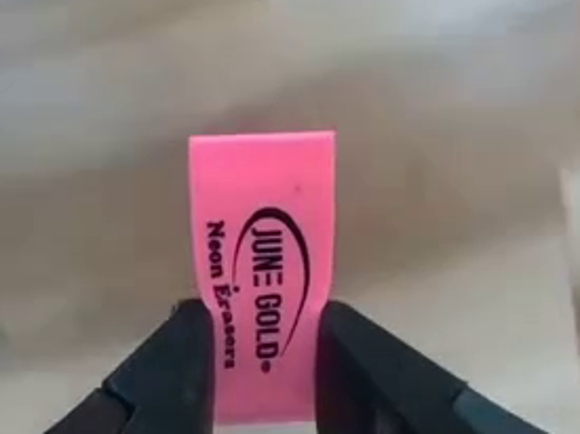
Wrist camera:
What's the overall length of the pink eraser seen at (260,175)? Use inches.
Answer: Somewhere around 1.7 in.
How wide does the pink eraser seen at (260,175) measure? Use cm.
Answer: Something like 1.9 cm.
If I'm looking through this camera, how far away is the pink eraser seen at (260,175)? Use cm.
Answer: Approximately 9.5 cm.
